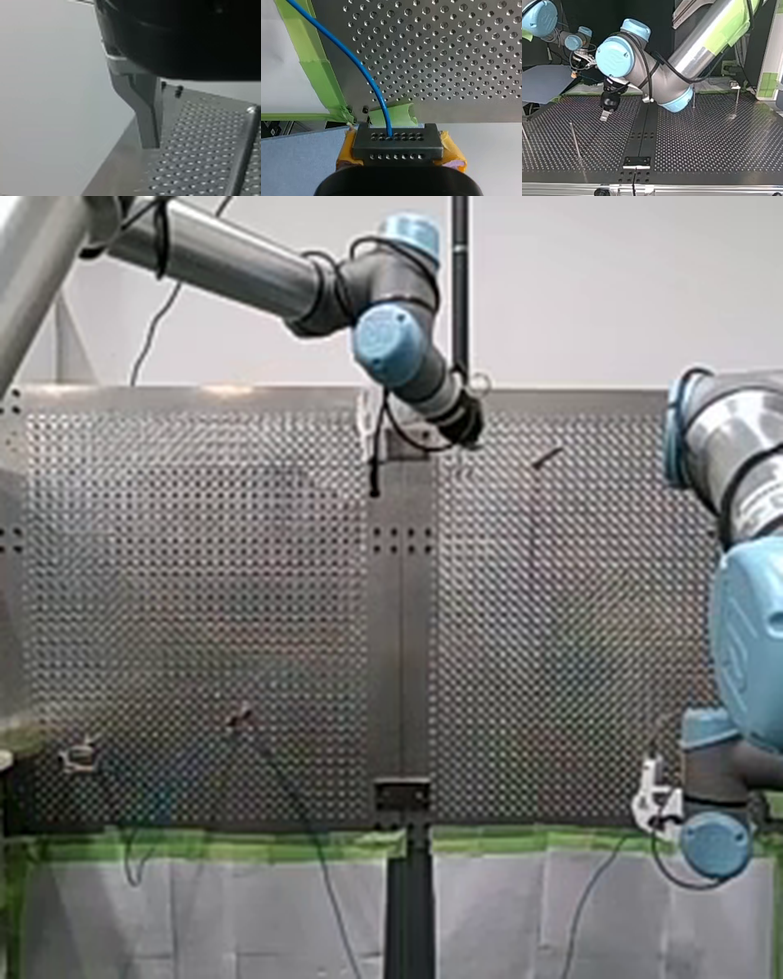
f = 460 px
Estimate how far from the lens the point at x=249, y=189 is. 1.6 feet
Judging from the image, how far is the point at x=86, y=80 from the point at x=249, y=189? 2.9 feet
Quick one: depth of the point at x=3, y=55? 4.5 feet
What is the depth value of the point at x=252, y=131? 1.0 feet
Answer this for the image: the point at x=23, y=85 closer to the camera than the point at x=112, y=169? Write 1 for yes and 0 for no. 0
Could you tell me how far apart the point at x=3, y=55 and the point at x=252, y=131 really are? 3.9 feet
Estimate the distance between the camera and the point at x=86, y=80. 4.4 feet
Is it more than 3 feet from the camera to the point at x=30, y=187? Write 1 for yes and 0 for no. 1
